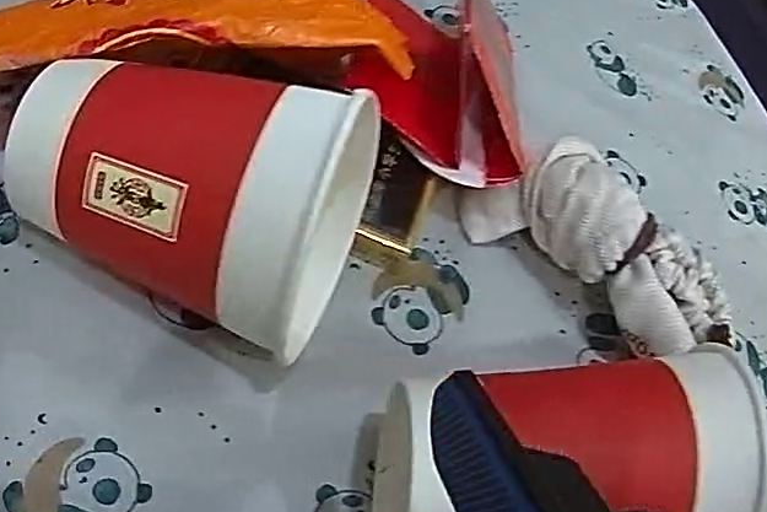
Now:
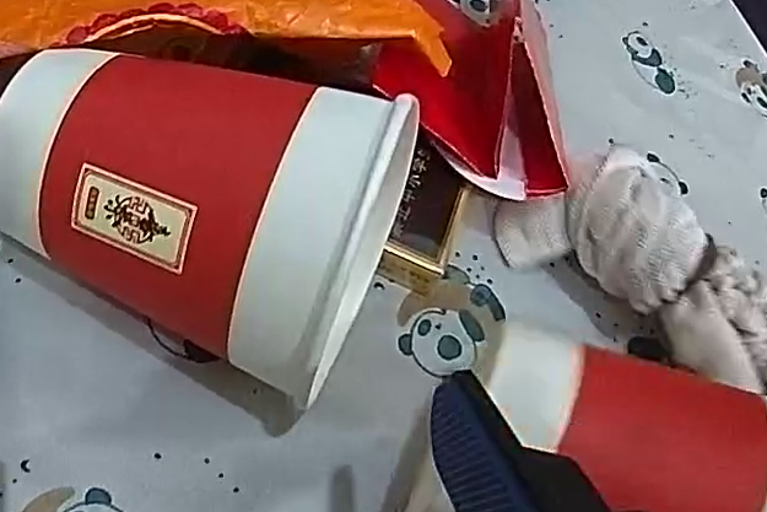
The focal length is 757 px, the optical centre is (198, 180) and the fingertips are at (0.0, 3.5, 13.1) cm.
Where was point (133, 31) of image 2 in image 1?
[134, 43]
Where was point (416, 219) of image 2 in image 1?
[387, 207]
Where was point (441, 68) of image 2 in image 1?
[403, 71]
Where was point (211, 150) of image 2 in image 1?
[201, 140]
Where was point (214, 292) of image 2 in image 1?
[203, 259]
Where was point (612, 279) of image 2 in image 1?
[563, 253]
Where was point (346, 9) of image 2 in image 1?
[316, 22]
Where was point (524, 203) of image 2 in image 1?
[484, 190]
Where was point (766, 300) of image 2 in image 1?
[706, 274]
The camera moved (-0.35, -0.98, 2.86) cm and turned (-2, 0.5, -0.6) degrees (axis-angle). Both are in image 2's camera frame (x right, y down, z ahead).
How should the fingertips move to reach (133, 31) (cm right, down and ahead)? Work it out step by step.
Same point in image 1: (134, 43)
Lens distortion: small
Without the rotation = (134, 43) rotated by (2, -0.5, 0.6) degrees = (128, 15)
Shift in y = 15 - 31 = -16 px
Pixels from centre = 15 - 180 = -165 px
Depth = (focal length * move down - pixels from centre * move ahead) / shift = (757 * (-0.98) - (-165) * 2.86) / (-16) = (-741.86 - (-471.9)) / (-16) = -269.96 / (-16) = 16.9 cm
Right of the camera = (x - centre x) * depth / focal length = (133 - 198) * 16.9 / 757 = -1.5 cm
Down from the camera = (y - centre y) * depth / focal length = (31 - 180) * 16.9 / 757 = -3.3 cm
Offset = (right, down, depth) - fingertips = (-1.5, -3.3, 16.9) - (0.0, 3.5, 13.1) = (-1.5, -6.8, 3.8) cm
Between the fingers? no
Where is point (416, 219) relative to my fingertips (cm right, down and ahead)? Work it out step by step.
Same point in image 1: (387, 207)
Lens distortion: small
Without the rotation = (387, 207) rotated by (2, -0.5, 0.6) degrees = (380, 182)
Shift in y = 182 - 219 = -37 px
Pixels from centre = 182 - 180 = 2 px
Depth = (focal length * move down - pixels from centre * move ahead) / shift = (757 * (-0.98) - 2 * 2.86) / (-37) = (-741.86 - 5.72) / (-37) = -747.58 / (-37) = 20.2 cm
Right of the camera: about 6.0 cm
Down from the camera: about 1.1 cm
Offset = (right, down, depth) - fingertips = (6.0, 1.1, 20.2) - (0.0, 3.5, 13.1) = (6.0, -2.4, 7.1) cm
Between the fingers? no
